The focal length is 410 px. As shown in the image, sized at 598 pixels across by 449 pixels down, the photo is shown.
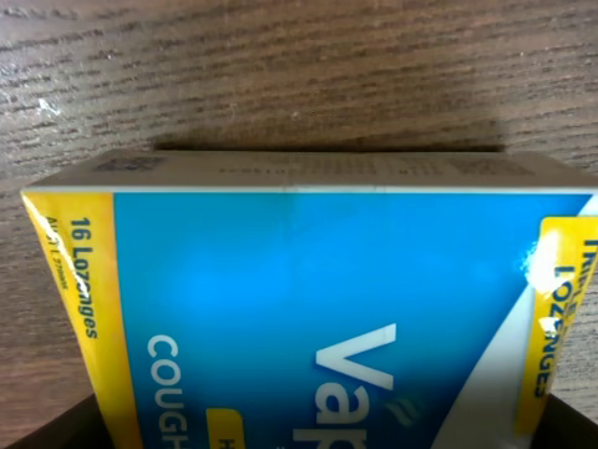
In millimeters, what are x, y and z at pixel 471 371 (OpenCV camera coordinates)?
(27, 23, 61)

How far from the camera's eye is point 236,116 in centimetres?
8.0

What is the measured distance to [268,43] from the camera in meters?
0.075

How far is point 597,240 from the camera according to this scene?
0.175ft

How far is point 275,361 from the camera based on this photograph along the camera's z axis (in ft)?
0.207

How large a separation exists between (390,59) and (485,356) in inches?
2.14

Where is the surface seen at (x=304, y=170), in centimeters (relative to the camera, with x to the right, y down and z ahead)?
(0.1, -0.9, 6.5)

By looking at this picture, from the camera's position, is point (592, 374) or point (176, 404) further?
point (592, 374)

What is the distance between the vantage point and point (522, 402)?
0.205 feet

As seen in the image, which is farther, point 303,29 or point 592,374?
point 592,374

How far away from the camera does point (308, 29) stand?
0.073m

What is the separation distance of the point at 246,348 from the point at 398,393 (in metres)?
0.025

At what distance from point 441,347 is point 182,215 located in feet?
0.141

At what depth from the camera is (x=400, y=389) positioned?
63 mm

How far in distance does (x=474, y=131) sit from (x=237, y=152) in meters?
0.047

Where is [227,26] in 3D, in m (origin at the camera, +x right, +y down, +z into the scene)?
(-0.013, -0.036, 0.074)

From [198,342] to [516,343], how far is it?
0.159ft

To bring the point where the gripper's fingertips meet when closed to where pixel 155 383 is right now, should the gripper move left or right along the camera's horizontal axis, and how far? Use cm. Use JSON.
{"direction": "left", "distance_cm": 3.1}

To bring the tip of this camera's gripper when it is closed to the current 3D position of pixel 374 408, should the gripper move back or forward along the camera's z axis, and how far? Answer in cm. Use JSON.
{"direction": "back", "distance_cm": 3.0}

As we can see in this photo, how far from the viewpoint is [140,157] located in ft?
0.253

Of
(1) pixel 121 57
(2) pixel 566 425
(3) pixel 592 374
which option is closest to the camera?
(2) pixel 566 425

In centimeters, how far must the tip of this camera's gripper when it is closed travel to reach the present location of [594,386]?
7.2

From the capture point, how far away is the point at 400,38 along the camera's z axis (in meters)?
0.073

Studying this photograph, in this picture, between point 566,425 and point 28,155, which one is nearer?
point 566,425

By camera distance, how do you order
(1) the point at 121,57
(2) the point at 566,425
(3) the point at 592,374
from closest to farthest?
(2) the point at 566,425 < (1) the point at 121,57 < (3) the point at 592,374

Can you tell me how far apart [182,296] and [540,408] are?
0.058 m

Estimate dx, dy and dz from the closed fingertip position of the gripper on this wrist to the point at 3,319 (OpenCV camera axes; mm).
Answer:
(-79, -12, 8)
